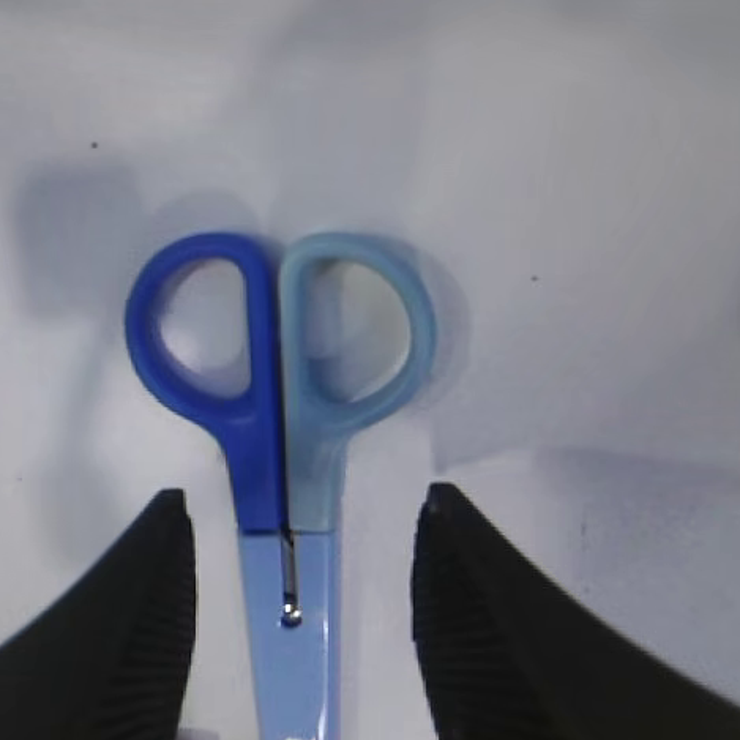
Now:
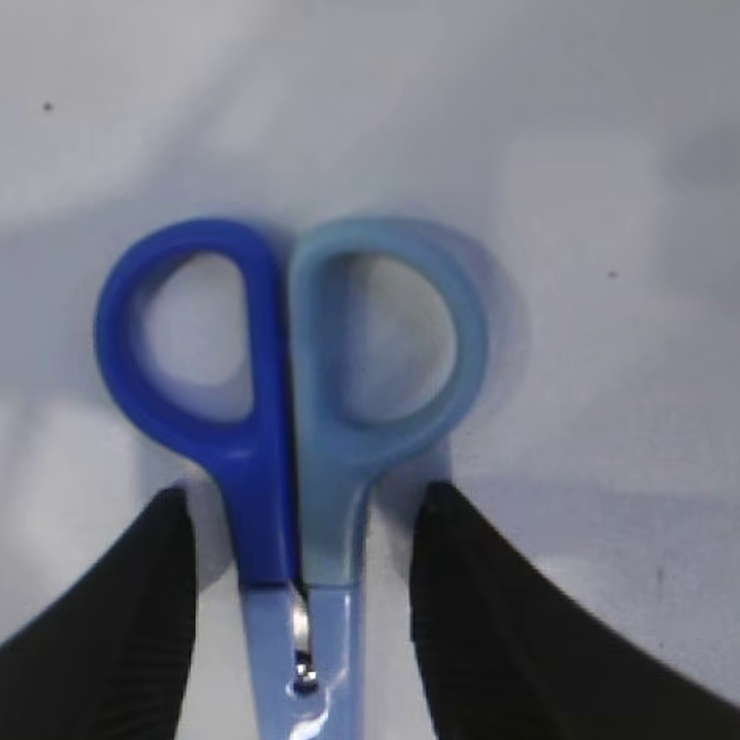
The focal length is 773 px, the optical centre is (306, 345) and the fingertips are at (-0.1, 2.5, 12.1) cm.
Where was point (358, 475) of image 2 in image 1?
[335, 441]
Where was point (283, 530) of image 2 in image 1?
[274, 485]
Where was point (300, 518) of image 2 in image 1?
[287, 475]
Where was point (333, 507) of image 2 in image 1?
[315, 467]
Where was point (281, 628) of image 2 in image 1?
[272, 570]
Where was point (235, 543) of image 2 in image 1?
[235, 497]
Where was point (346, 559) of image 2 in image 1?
[325, 510]
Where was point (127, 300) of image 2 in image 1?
[151, 297]
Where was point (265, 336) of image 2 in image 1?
[261, 327]
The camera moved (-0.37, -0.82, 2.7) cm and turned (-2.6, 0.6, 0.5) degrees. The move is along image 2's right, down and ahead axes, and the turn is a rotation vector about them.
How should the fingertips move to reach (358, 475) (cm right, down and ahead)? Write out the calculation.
Match in image 1: (335, 441)
Lens distortion: small
With the camera's turn undone = (335, 441) rotated by (2.6, -0.6, -0.5) degrees = (327, 405)
Shift in y = 405 − 475 = -70 px
Pixels from centre = 405 − 345 = 60 px
Depth = (focal length × move down − pixels from centre × move ahead) / shift = (773 × (-0.82) − 60 × 2.7) / (-70) = (-633.86 − 162) / (-70) = -795.86 / (-70) = 11.4 cm
Right of the camera = (x − centre x) × depth / focal length = (358 − 306) × 11.4 / 773 = 0.8 cm
Down from the camera = (y − centre y) × depth / focal length = (475 − 345) × 11.4 / 773 = 1.9 cm
Offset = (right, down, depth) − fingertips = (0.8, 1.9, 11.4) − (-0.1, 2.5, 12.1) = (0.9, -0.6, -0.7) cm
Is that point where the fingertips would close? yes
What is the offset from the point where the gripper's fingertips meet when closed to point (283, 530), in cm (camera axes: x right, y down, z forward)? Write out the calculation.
Match in image 1: (274, 485)
Lens distortion: small
With the camera's turn undone = (274, 485) rotated by (2.6, -0.6, -0.5) degrees = (267, 449)
Shift in y = 449 − 530 = -81 px
Pixels from centre = 449 − 345 = 104 px
Depth = (focal length × move down − pixels from centre × move ahead) / shift = (773 × (-0.82) − 104 × 2.7) / (-81) = (-633.86 − 280.8) / (-81) = -914.66 / (-81) = 11.3 cm
Right of the camera = (x − centre x) × depth / focal length = (283 − 306) × 11.3 / 773 = -0.3 cm
Down from the camera = (y − centre y) × depth / focal length = (530 − 345) × 11.3 / 773 = 2.7 cm
Offset = (right, down, depth) − fingertips = (-0.3, 2.7, 11.3) − (-0.1, 2.5, 12.1) = (-0.2, 0.2, -0.8) cm
Is that point where the fingertips would close? yes
